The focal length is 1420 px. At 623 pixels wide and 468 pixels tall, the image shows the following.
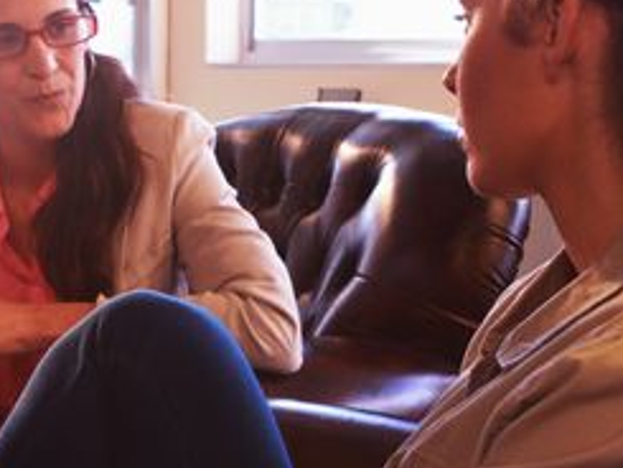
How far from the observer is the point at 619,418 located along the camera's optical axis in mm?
785

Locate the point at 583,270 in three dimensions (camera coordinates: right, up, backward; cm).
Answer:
(18, -3, -99)

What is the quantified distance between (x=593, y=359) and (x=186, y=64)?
3.44 metres

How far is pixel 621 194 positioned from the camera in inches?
37.9

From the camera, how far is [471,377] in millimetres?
1041

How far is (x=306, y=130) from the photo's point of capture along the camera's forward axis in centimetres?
262

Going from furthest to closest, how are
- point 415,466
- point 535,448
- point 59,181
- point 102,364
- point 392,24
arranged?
point 392,24
point 59,181
point 102,364
point 415,466
point 535,448

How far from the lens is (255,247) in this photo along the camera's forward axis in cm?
185

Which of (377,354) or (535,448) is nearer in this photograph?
(535,448)

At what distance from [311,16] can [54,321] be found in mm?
2592

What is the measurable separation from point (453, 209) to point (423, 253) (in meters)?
0.09

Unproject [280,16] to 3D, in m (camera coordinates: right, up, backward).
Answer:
(-0.09, 0.63, -4.17)

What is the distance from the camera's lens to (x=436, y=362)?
7.28 ft

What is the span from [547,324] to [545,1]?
209 mm

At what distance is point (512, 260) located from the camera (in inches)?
90.5

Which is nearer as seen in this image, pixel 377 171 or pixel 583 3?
pixel 583 3

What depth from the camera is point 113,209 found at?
181 centimetres

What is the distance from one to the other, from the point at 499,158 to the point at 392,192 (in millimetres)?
1382

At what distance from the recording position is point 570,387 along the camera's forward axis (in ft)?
2.64

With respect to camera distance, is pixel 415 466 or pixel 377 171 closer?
pixel 415 466

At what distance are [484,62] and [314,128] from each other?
1.65m

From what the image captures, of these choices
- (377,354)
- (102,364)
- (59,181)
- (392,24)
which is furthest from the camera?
(392,24)

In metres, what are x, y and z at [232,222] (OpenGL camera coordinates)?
(-0.10, 0.02, -1.88)
